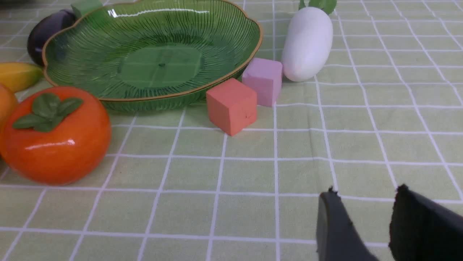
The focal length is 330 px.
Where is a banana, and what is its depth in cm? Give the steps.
Location: (21, 74)
Endpoints: (21, 62), (21, 90)
Span in the image = 90 - 62 = 28 px
True span ≈ 3.1 cm
Distance = focal length * true span / span in the image = 330 * 3.1 / 28 = 36.5 cm
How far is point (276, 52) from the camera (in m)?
0.43
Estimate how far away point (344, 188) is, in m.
0.27
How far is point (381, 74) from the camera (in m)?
0.38
